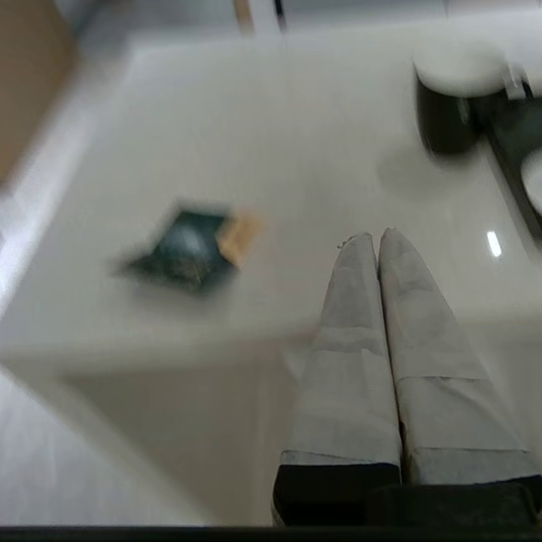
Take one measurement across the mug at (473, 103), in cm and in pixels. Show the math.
True span ≈ 10.4 cm
Opposite edges: (470, 40), (476, 140)
Span in pixels = √((476 − 470)² + (140 − 40)²) = 100 px
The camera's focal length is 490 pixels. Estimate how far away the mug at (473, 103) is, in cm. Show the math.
Depth = focal length × true span ÷ span in pixels = 490 × 10.4 ÷ 100 = 51.0 cm
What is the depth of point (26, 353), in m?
0.43
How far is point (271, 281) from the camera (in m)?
0.45
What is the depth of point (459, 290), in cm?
42.3
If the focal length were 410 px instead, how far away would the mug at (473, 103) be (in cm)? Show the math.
Depth = focal length × true span ÷ span in pixels = 410 × 10.4 ÷ 100 = 42.6 cm
